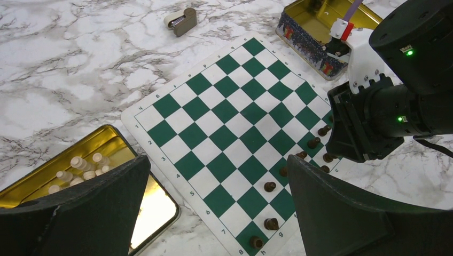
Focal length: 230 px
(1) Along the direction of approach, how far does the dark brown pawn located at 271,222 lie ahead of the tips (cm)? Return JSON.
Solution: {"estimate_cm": 2.8}
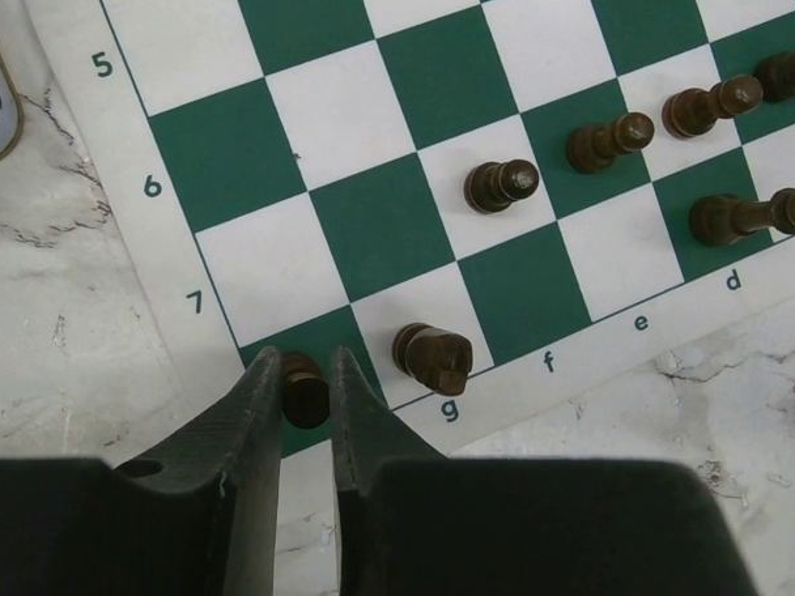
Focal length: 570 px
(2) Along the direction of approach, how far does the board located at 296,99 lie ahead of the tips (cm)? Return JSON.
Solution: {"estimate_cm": 7.4}
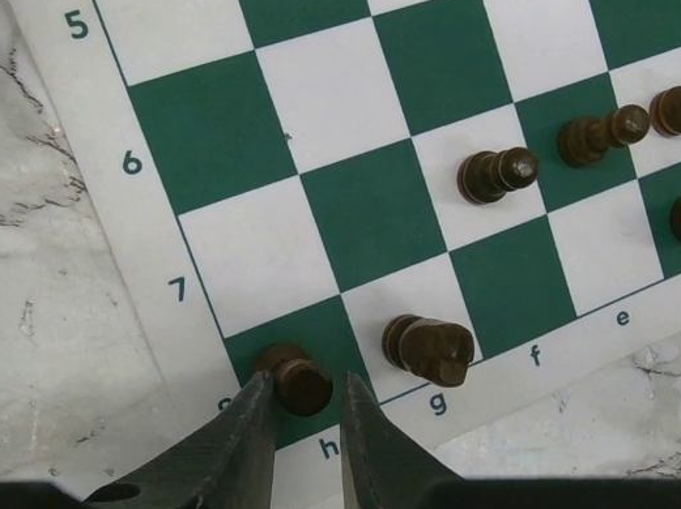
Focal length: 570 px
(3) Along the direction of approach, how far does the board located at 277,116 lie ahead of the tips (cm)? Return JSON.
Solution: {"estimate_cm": 6.7}
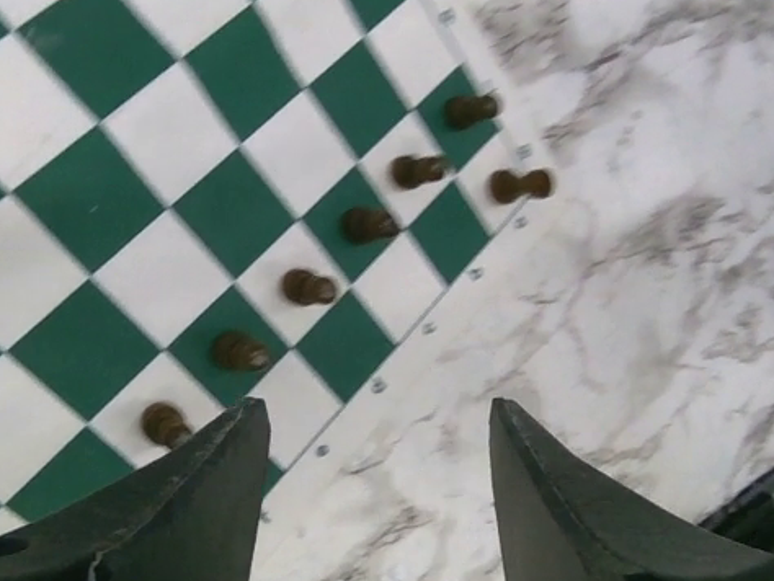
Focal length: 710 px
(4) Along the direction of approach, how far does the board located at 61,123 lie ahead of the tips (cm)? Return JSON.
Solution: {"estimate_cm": 12.2}
